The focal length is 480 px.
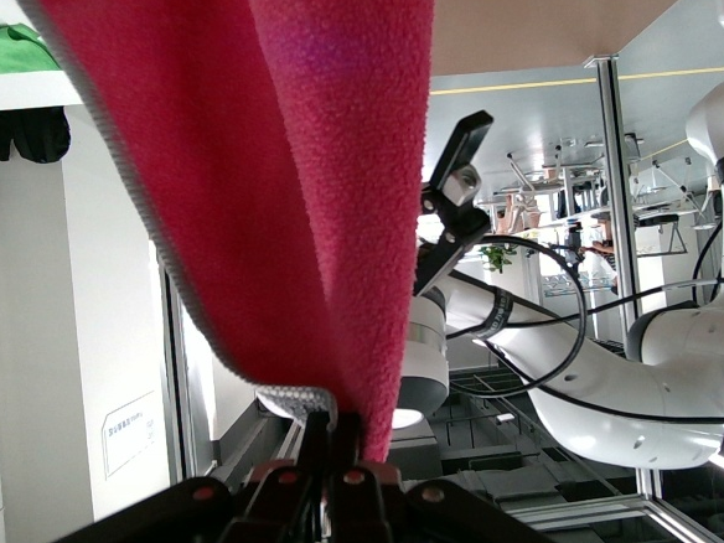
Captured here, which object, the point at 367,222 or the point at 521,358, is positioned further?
the point at 521,358

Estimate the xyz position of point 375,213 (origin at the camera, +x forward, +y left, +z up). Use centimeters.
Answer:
(14.6, -0.4, 1.8)

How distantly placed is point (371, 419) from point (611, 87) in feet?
4.380

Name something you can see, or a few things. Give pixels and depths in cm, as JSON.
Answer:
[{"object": "towel", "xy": [278, 153], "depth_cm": 20.2}]

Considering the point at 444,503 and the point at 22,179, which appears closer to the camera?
the point at 444,503

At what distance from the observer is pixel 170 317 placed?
45.90 inches

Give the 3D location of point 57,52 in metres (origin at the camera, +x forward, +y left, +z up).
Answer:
(0.185, 0.118, 0.085)

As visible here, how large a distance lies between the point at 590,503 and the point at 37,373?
2.323 metres

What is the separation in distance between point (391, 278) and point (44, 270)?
2582 mm

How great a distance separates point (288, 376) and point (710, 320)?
1.608 ft

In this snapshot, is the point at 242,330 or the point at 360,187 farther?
the point at 242,330

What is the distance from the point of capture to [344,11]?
5.95 inches

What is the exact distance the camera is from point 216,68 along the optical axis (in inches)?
7.71

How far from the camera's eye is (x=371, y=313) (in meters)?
0.152

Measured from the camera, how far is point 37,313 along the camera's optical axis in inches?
88.08

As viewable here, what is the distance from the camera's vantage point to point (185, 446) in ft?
3.803

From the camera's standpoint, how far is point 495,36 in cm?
104.2

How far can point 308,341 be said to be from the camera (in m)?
0.184
